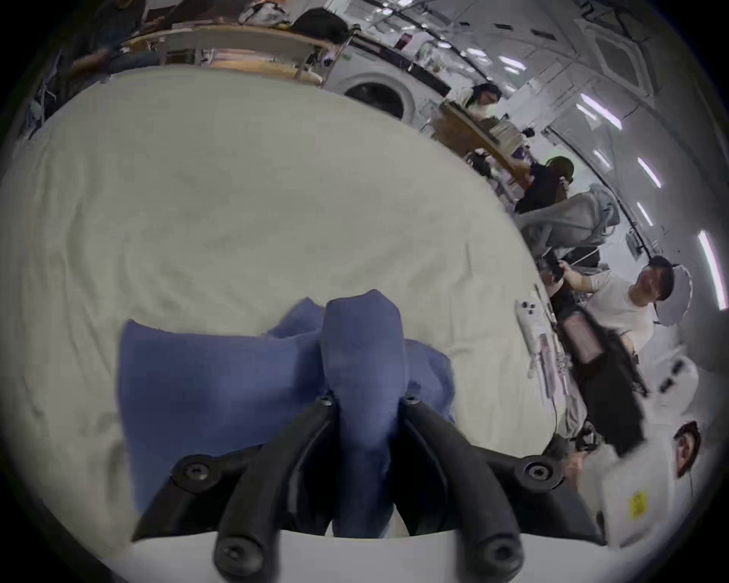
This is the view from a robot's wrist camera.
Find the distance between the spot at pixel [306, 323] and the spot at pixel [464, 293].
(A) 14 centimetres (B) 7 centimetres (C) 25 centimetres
C
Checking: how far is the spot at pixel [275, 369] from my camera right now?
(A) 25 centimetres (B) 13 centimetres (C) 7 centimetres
B
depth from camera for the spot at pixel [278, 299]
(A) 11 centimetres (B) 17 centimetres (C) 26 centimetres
B
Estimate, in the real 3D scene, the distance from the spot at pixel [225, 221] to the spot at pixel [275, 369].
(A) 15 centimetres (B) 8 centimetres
A
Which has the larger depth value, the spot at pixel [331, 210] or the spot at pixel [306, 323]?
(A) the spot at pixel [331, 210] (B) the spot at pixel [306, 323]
A
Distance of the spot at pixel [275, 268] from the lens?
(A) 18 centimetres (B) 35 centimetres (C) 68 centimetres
A
